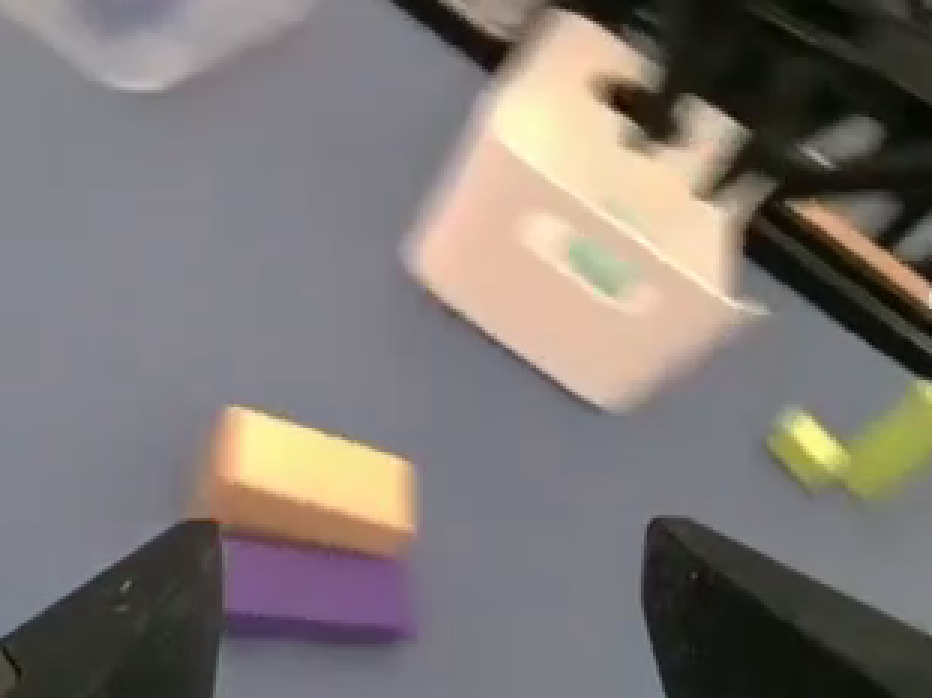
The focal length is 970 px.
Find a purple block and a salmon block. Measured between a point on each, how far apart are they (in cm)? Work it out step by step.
Purple block: at (316, 588), depth ~ 28.2 cm
Salmon block: at (313, 480), depth ~ 28.9 cm
Gap across the image ~ 3.1 cm
Depth gap = 28.9 - 28.2 = 0.7 cm
Straight-line distance = sqrt(gap across the image**2 + depth gap**2) = sqrt(3.1**2 + 0.7**2) = 3.2 cm
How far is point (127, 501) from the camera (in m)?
0.29
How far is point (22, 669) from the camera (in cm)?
7.0
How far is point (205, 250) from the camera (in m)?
0.38
